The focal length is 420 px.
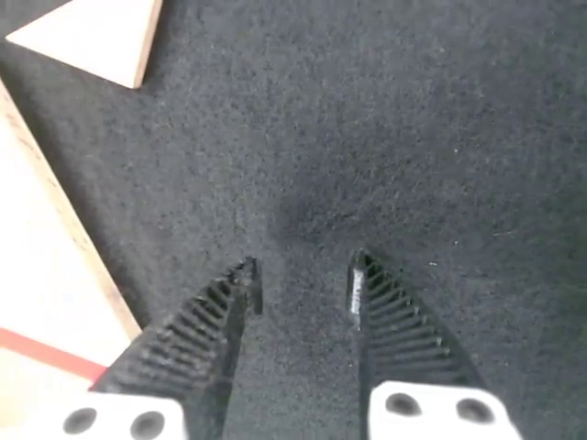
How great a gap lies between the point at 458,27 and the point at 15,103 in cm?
12.5

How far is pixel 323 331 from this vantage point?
0.446 ft

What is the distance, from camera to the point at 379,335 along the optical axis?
0.09 metres

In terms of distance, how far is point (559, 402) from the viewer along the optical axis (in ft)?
0.46

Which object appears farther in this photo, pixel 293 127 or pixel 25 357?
pixel 25 357

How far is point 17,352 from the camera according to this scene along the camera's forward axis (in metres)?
0.14

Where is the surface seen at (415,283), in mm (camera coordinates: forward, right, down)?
(130, 40, 22)

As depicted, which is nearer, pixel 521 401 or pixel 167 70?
pixel 167 70

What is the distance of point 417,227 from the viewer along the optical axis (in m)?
0.12

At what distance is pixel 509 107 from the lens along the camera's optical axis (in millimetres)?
114

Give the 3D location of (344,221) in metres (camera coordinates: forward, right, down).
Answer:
(0.125, 0.017, 0.002)

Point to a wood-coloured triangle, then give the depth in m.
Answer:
[96, 32], 0.107 m

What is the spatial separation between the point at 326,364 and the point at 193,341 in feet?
0.20

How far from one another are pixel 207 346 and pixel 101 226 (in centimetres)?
6.1

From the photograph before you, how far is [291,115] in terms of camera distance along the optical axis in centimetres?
11.8

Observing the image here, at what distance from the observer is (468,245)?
0.411 feet

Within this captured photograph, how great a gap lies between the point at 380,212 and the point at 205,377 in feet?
0.22
